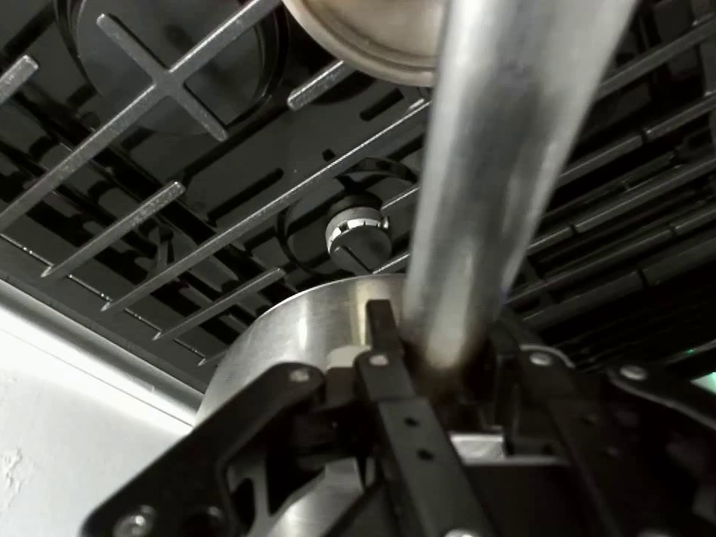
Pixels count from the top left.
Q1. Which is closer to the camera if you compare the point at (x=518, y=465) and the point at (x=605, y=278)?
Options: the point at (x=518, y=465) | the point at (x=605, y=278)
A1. the point at (x=518, y=465)

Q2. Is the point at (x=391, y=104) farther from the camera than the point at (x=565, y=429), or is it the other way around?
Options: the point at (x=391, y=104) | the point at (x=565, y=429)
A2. the point at (x=391, y=104)

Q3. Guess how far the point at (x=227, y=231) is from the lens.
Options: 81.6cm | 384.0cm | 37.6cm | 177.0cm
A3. 37.6cm

